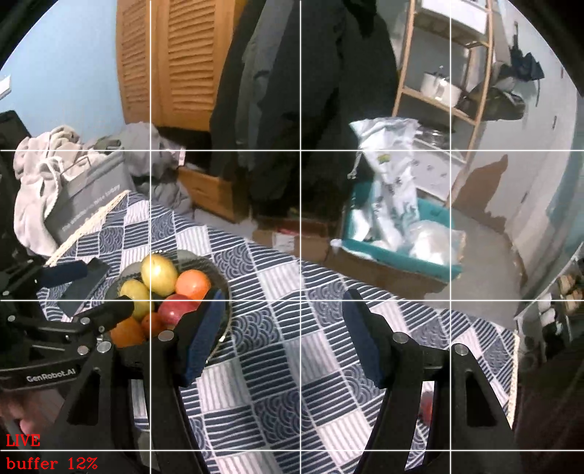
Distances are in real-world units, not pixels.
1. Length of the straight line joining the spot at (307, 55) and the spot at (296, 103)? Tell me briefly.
Estimated: 5.3 inches.
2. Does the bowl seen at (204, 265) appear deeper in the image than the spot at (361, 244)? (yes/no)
No.
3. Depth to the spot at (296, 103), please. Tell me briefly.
The camera is 18.4 inches from the spot at (296, 103).
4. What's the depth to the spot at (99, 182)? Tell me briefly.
Looks like 18.8 inches.
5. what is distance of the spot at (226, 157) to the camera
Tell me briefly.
Somewhere near 26.1 inches.
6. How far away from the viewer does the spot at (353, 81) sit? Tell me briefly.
The spot at (353, 81) sits about 17.8 inches away.
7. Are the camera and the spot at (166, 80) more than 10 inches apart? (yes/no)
Yes.
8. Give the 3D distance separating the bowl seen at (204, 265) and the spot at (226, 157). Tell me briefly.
It's about 16.3 inches.
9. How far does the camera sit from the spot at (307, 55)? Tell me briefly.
Estimated at 16.1 inches.
